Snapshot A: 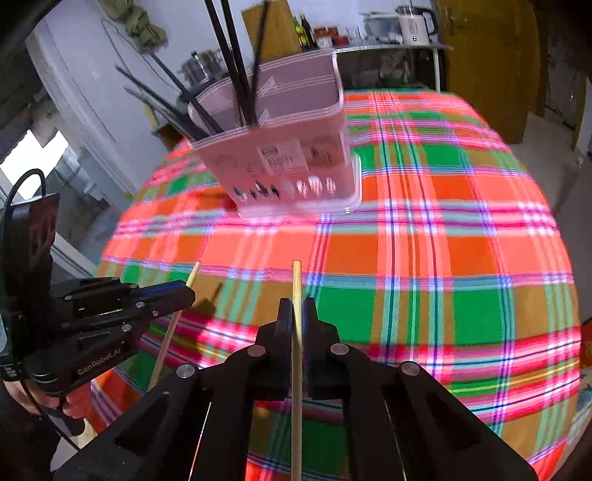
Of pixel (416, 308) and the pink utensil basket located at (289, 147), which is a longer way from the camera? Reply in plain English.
The pink utensil basket located at (289, 147), it's more distant.

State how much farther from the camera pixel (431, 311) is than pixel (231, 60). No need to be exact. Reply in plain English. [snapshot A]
Looks like 0.04 m.

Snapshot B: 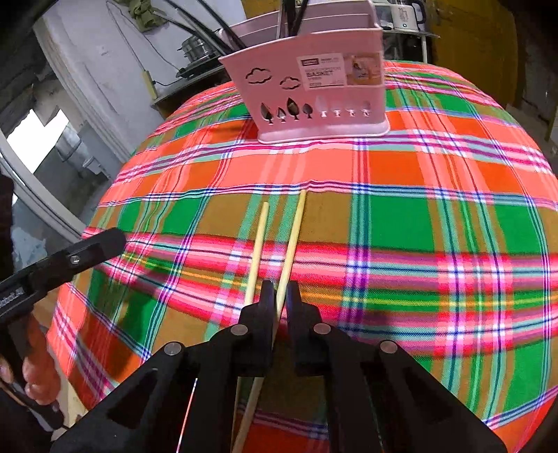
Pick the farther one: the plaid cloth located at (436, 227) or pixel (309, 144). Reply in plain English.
Pixel (309, 144) lies farther out.

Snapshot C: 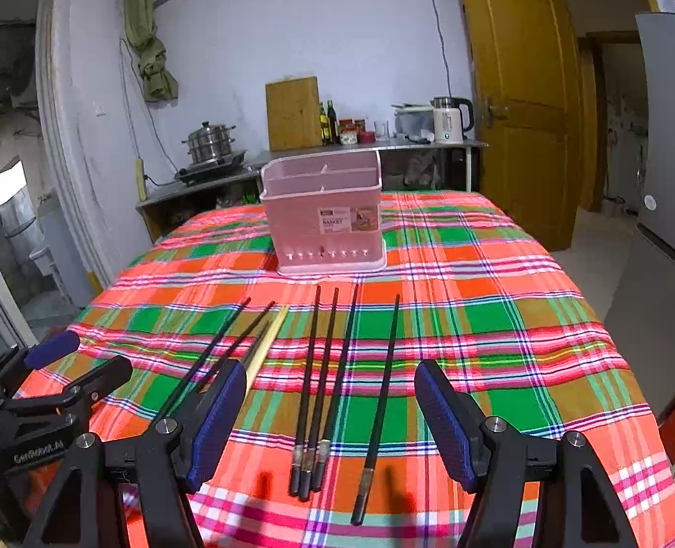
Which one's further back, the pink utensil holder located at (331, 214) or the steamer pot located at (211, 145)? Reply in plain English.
That would be the steamer pot.

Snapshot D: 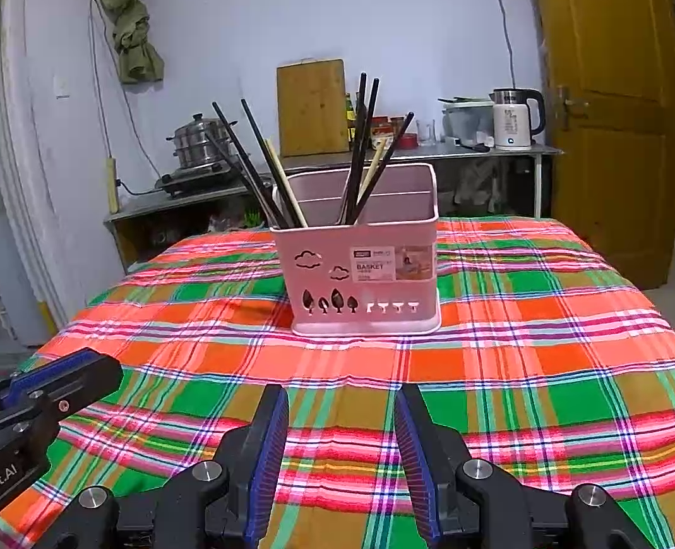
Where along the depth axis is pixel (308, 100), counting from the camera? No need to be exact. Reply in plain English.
The camera is 1.65 m from pixel (308, 100).

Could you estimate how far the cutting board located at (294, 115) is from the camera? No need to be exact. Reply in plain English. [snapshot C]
I'd say 1.58 m.

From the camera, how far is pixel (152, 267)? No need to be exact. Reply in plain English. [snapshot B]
Looks like 0.18 m.

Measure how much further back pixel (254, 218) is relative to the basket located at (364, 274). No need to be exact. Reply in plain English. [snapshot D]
Depth difference is 1.13 m.

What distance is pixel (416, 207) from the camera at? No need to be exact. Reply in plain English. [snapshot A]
I'd estimate 0.20 m.

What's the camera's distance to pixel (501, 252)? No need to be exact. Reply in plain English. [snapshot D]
Around 0.47 m.

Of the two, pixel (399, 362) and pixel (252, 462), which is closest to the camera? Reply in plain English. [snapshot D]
The closer one is pixel (252, 462).

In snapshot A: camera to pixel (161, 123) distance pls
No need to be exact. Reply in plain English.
Roughly 1.12 m from the viewpoint.

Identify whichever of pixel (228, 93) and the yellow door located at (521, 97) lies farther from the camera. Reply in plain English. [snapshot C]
Pixel (228, 93), it's more distant.

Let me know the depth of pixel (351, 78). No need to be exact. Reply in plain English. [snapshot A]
Close to 1.16 m.

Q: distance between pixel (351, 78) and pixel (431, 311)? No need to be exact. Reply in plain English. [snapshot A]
Approximately 1.56 m.

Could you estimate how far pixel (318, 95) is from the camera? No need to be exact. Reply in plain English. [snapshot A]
That's 0.17 m.

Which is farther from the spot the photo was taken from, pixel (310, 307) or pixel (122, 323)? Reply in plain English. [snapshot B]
Pixel (122, 323) is the more distant one.

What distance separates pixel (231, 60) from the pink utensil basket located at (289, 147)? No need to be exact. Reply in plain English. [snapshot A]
Approximately 0.09 m.

